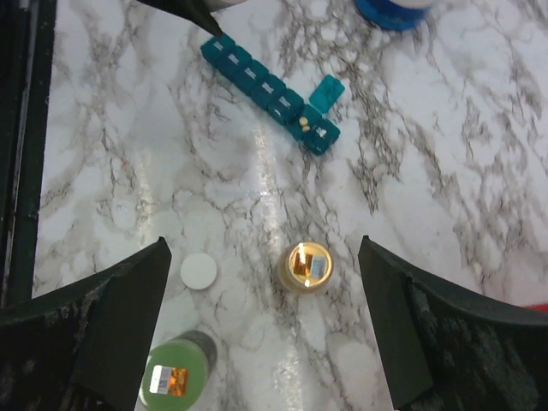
[request] From the camera, how far is the green bottle? I need it in inches. Answer in JSON.
[reply] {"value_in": 9.6}
[request] gripper aperture needed for the white cap? I need it in inches. Answer in JSON.
[reply] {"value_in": 1.4}
